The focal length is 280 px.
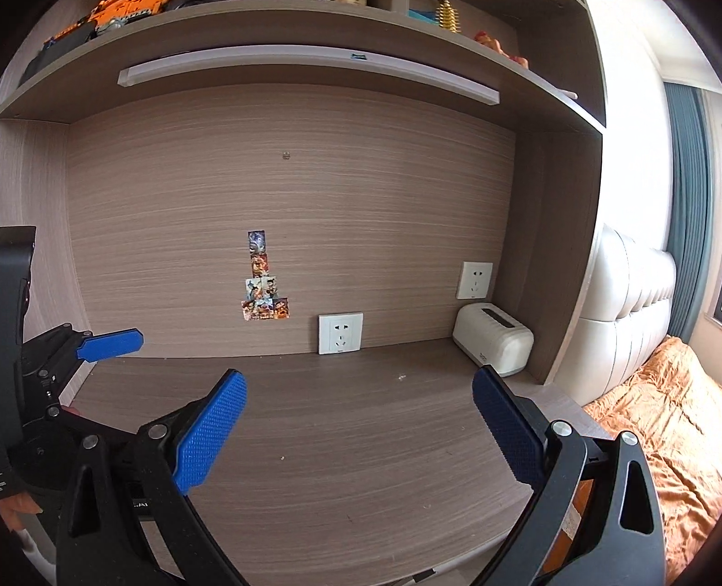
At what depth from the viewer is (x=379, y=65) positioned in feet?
0.792

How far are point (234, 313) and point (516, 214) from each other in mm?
598

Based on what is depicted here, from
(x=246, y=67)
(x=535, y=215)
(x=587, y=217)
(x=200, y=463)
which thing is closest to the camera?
(x=200, y=463)

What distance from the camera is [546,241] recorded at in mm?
454

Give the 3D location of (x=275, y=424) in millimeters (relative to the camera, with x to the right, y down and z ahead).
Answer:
(-122, 190, 360)

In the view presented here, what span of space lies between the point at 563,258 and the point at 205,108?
0.662 meters

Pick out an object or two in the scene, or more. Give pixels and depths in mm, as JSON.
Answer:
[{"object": "desk", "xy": [361, 433], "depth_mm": 362}]

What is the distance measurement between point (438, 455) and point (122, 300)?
591 millimetres

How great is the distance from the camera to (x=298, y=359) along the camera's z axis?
51.6cm

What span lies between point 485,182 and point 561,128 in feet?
0.673

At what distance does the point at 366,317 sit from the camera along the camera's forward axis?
544mm

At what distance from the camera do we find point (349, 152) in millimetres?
417

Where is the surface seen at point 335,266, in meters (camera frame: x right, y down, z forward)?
(-0.044, -0.046, 0.488)

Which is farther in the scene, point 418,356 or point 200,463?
point 418,356

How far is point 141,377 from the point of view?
0.389 meters

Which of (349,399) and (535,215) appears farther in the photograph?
(535,215)

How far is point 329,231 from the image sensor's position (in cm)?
46.0

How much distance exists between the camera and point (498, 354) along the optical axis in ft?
1.532
